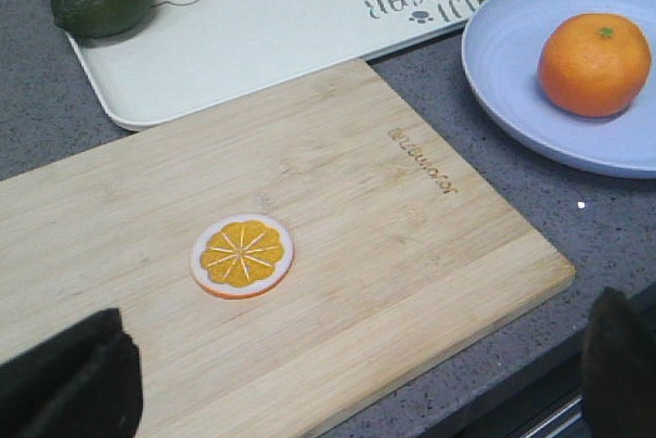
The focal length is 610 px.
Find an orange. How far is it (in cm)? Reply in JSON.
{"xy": [593, 69], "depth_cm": 41.6}
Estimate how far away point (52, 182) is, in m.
0.382
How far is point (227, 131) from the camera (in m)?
0.418
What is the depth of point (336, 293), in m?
0.336
